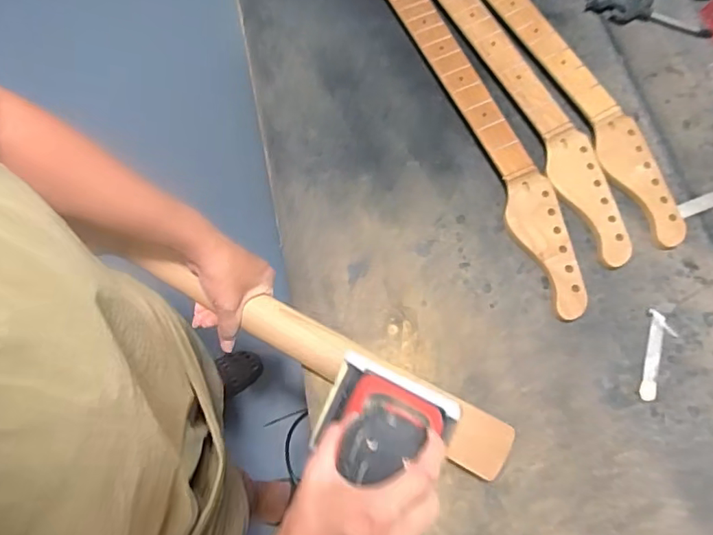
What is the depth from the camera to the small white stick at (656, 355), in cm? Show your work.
Edges: (659, 311), (648, 402)
True size across the view ≈ 10.5 cm
Size in the image = √((659 − 648)² + (402 − 311)²) = 92 px
Focal length ≈ 510 px
Depth = focal length × true size / size in the image = 510 × 10.5 / 92 = 58.2 cm
